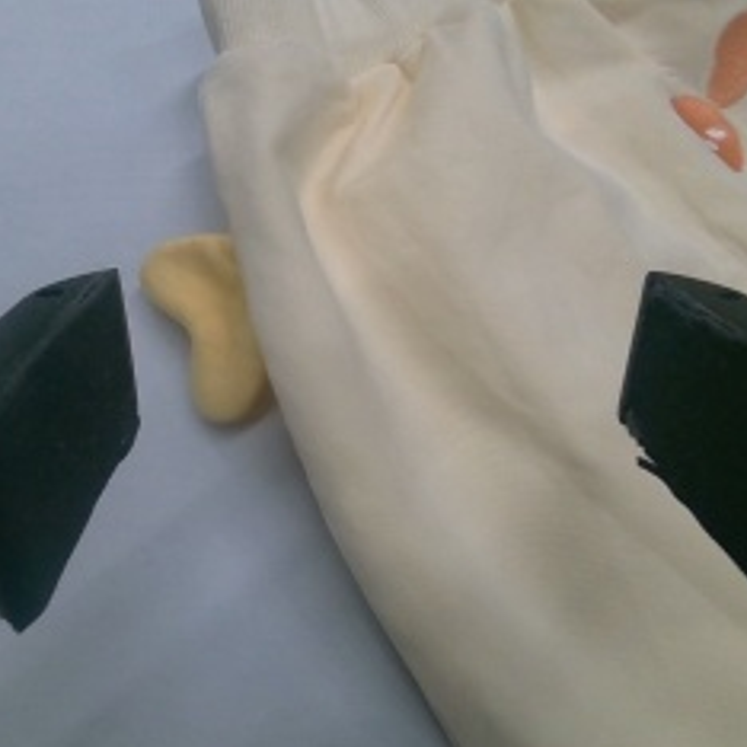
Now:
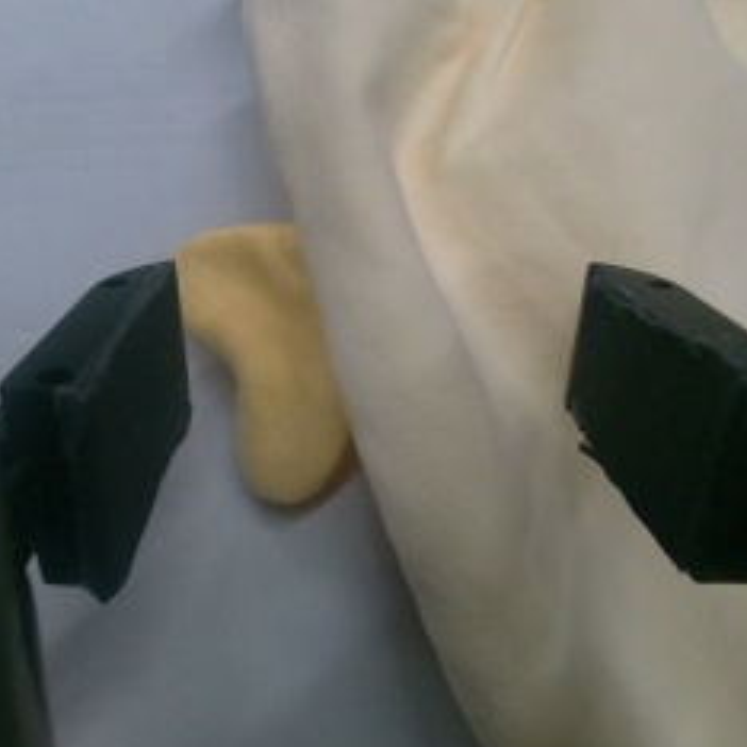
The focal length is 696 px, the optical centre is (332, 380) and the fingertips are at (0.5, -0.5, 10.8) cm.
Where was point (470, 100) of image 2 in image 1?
[355, 152]
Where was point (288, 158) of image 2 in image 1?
[225, 190]
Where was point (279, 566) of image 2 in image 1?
[221, 474]
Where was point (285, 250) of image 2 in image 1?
[225, 251]
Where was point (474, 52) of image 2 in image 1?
[362, 121]
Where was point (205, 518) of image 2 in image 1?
[168, 435]
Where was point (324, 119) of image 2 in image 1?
[247, 164]
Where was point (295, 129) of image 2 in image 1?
[229, 171]
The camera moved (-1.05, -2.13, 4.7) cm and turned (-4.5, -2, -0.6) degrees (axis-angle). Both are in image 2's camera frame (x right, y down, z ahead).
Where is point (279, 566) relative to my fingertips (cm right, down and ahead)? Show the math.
In image 1: (221, 474)
Lens distortion: small
With the camera's turn undone = (221, 474) rotated by (4.5, 2, 0.6) degrees = (246, 417)
Parallax in y = 417 - 566 = -149 px
Pixels from centre = 417 - 380 = 37 px
Depth = (focal length * move down - pixels from centre * move ahead) / parallax = (696 * (-2.13) - 37 * 4.7) / (-149) = (-1482.48 - 173.9) / (-149) = -1656.38 / (-149) = 11.1 cm
Right of the camera = (x - centre x) * depth / focal length = (279 - 332) * 11.1 / 696 = -0.8 cm
Down from the camera = (y - centre y) * depth / focal length = (566 - 380) * 11.1 / 696 = 3.0 cm
Offset = (right, down, depth) - fingertips = (-0.8, 3.0, 11.1) - (0.5, -0.5, 10.8) = (-1.3, 3.5, 0.3) cm
Is that point where the fingertips would close? no
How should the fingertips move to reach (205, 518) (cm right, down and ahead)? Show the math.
In image 1: (168, 435)
Lens distortion: small
With the camera's turn undone = (168, 435) rotated by (4.5, 2, 0.6) degrees = (194, 378)
Parallax in y = 378 - 518 = -140 px
Pixels from centre = 378 - 380 = -2 px
Depth = (focal length * move down - pixels from centre * move ahead) / parallax = (696 * (-2.13) - (-2) * 4.7) / (-140) = (-1482.48 - (-9.4)) / (-140) = -1473.08 / (-140) = 10.5 cm
Right of the camera = (x - centre x) * depth / focal length = (205 - 332) * 10.5 / 696 = -1.9 cm
Down from the camera = (y - centre y) * depth / focal length = (518 - 380) * 10.5 / 696 = 2.1 cm
Offset = (right, down, depth) - fingertips = (-1.9, 2.1, 10.5) - (0.5, -0.5, 10.8) = (-2.4, 2.6, -0.3) cm
Is that point where the fingertips would close? no
